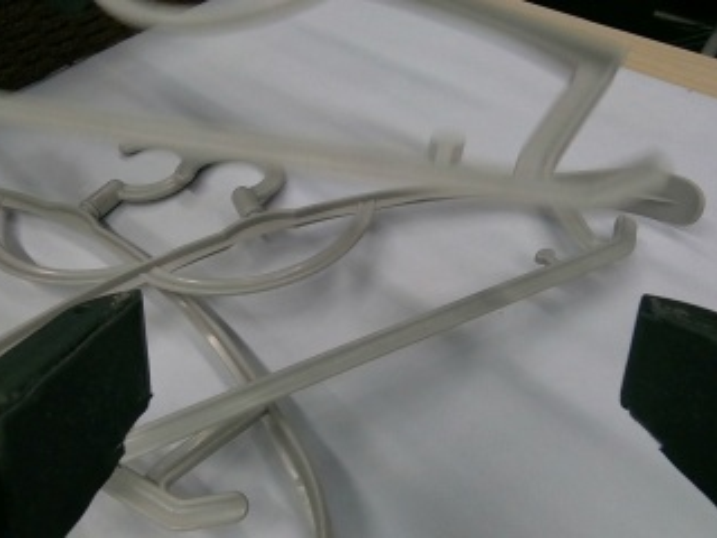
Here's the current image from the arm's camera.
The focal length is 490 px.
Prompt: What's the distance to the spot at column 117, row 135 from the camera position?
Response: 32.5 cm

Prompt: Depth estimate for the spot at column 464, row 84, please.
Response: 36.1 cm

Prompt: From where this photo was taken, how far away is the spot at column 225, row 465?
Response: 19.9 cm

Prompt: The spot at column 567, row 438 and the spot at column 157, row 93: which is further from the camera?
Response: the spot at column 157, row 93

